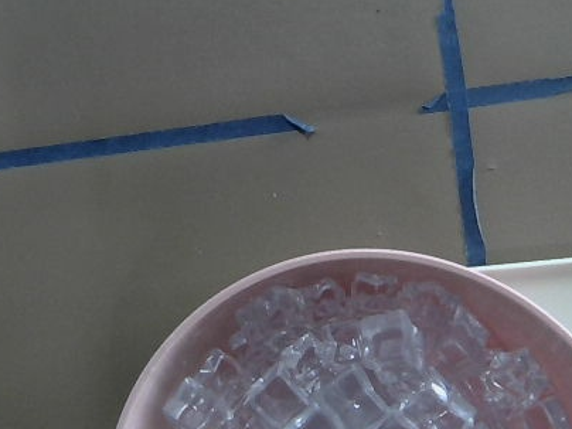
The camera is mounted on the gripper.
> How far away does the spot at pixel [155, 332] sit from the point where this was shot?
The spot at pixel [155, 332] appears at a camera distance of 35.7cm.
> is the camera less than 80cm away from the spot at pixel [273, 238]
Yes.
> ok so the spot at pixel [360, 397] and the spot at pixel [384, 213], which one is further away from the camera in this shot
Comparing how far the spot at pixel [360, 397] and the spot at pixel [384, 213] are from the camera, the farther is the spot at pixel [384, 213].
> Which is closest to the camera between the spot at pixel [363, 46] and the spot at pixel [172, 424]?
Between the spot at pixel [363, 46] and the spot at pixel [172, 424], the lens is nearest to the spot at pixel [172, 424].
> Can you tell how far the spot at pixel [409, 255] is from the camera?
The spot at pixel [409, 255] lies at roughly 24.7cm from the camera.
